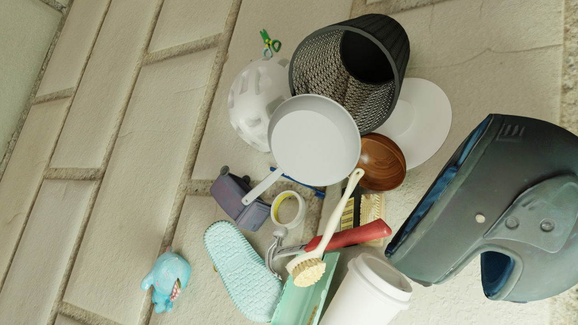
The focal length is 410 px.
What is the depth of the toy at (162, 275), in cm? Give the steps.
Edge pixels: (188, 263), (154, 311)
Physical size across the line of sight ≈ 16.3 cm
Size in the image = √((188 - 154)² + (311 - 263)²) = 59 px
Distance from the camera = focal length × physical size / size in the image = 410 × 16.3 / 59 = 113.3 cm
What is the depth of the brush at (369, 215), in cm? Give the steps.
Edge pixels: (372, 193), (372, 247)
Physical size across the line of sight ≈ 11.4 cm
Size in the image = 247 - 193 = 54 px
Distance from the camera = focal length × physical size / size in the image = 410 × 11.4 / 54 = 86.6 cm
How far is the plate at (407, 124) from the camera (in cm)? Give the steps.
Edge pixels: (447, 97), (406, 169)
Physical size across the line of sight ≈ 18.4 cm
Size in the image = √((447 - 406)² + (169 - 97)²) = 83 px
Distance from the camera = focal length × physical size / size in the image = 410 × 18.4 / 83 = 90.9 cm
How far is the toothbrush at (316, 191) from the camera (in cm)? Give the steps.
Edge pixels: (269, 169), (324, 196)
Physical size across the line of sight ≈ 15.4 cm
Size in the image = √((324 - 269)² + (196 - 169)²) = 61 px
Distance from the camera = focal length × physical size / size in the image = 410 × 15.4 / 61 = 103.5 cm
